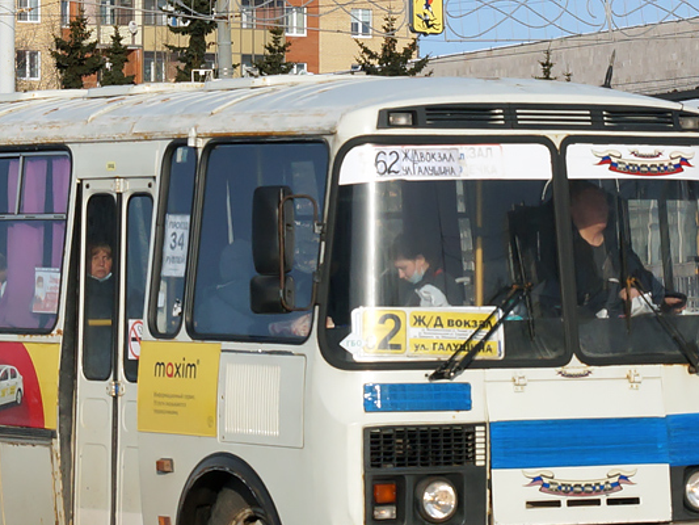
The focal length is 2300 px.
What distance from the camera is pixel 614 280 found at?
1056cm

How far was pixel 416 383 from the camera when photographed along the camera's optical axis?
1005 cm

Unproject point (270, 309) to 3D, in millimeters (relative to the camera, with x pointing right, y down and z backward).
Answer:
(-355, 210, -10404)

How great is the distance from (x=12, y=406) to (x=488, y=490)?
3132 millimetres

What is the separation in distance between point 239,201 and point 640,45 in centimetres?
6987

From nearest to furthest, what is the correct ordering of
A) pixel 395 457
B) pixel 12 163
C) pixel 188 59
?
pixel 395 457, pixel 12 163, pixel 188 59

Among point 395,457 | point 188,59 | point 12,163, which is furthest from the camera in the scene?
point 188,59

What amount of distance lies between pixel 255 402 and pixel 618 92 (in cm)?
233

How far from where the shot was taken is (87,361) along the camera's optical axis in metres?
11.7

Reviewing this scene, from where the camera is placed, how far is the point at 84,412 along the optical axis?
11663 mm

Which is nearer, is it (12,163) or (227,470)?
(227,470)

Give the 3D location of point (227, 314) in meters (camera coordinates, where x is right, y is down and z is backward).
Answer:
(-0.57, 0.24, -10.82)

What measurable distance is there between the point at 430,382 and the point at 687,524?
1403mm

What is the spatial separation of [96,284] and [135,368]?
1.88ft

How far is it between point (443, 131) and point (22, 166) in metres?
2.95

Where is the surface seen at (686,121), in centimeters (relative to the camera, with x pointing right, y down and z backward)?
(161, -67, -1107)

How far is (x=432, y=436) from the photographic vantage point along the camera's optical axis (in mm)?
10066

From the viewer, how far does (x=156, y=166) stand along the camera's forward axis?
11.4 metres

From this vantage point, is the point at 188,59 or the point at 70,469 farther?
the point at 188,59

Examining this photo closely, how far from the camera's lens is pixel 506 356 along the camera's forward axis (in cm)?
1024

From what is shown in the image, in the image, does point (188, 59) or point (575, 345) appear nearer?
point (575, 345)

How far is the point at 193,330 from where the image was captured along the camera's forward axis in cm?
1104

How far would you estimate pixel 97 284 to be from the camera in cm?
1173
